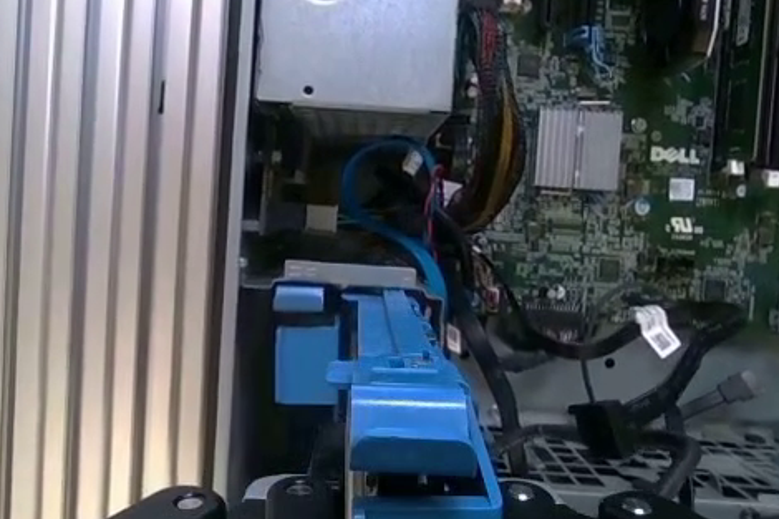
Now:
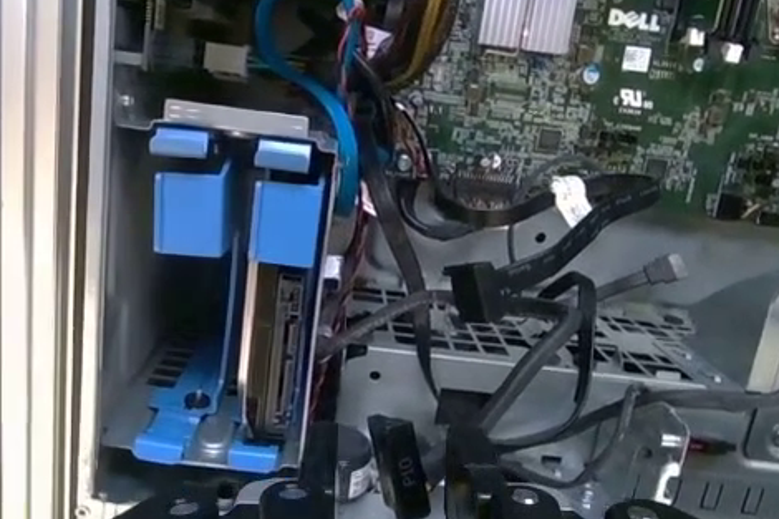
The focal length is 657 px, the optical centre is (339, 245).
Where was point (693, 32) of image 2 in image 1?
[733, 163]
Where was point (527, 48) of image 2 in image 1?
[580, 187]
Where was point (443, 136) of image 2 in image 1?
[508, 272]
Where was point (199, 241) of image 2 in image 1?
[316, 389]
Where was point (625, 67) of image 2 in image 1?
[672, 197]
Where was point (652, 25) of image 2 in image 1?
[691, 158]
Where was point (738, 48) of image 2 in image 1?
[777, 174]
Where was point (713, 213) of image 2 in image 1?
[777, 328]
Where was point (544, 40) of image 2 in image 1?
[595, 179]
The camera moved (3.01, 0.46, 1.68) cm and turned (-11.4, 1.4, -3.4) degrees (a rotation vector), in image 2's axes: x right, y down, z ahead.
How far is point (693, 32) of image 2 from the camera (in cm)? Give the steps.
In image 1: (733, 163)
Lens distortion: small
Without the rotation = (733, 163) rotated by (11.4, -1.4, 3.4) degrees = (736, 52)
Shift in x = 736 − 693 = 43 px
Pixels from centre = 736 − 339 = 397 px
Depth = (focal length × move right − pixels from centre × move ahead) ÷ shift = (657 × 3.01 − 397 × 1.68) ÷ 43 = (1977.57 − 666.96) ÷ 43 = 1310.61 ÷ 43 = 30.5 cm
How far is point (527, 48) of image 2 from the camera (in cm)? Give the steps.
In image 1: (580, 187)
Lens distortion: small
Without the rotation = (580, 187) rotated by (11.4, -1.4, 3.4) degrees = (577, 67)
Shift in x = 577 − 527 = 50 px
Pixels from centre = 577 − 339 = 238 px
Depth = (focal length × move right − pixels from centre × move ahead) ÷ shift = (657 × 3.01 − 238 × 1.68) ÷ 50 = (1977.57 − 399.84) ÷ 50 = 1577.73 ÷ 50 = 31.6 cm
